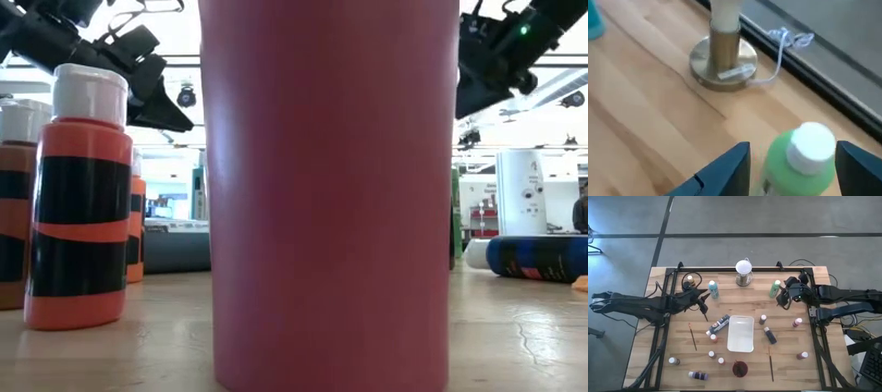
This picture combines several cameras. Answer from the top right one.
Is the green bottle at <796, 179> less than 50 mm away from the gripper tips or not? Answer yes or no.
no
